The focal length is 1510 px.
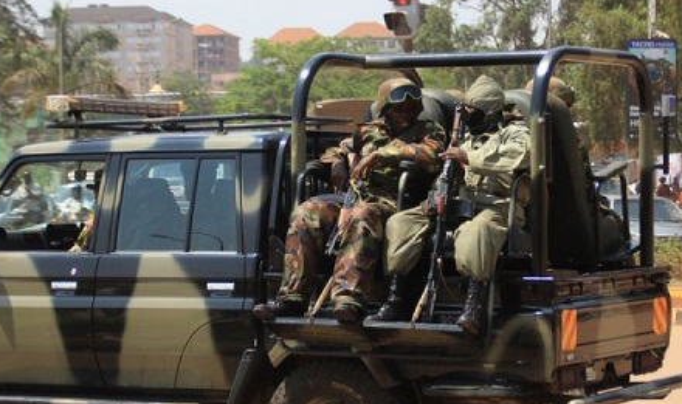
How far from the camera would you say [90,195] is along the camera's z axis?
871cm

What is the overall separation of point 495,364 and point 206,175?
1980 millimetres

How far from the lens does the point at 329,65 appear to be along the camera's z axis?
861 cm

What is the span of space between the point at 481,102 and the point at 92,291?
2.36 meters

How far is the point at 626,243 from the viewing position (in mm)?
8403

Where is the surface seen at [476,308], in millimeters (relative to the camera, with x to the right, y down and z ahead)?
(638, 503, 7078)

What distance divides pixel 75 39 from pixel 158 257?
59.3 meters

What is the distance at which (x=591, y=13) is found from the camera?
56.6 metres

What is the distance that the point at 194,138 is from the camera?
8.24m

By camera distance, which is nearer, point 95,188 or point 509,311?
point 509,311

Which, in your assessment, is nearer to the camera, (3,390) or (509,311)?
(509,311)

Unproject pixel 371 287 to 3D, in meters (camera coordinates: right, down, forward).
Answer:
(0.15, 0.42, 7.45)

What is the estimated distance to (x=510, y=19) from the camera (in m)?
76.9

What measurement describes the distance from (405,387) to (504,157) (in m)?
1.28

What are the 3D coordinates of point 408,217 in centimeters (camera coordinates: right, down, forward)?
(33, 8, 731)

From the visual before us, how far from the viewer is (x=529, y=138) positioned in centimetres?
731

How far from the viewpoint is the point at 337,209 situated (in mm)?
7643

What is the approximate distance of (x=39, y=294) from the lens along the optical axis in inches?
331

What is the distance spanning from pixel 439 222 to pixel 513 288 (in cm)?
48

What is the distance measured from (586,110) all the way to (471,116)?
160 feet
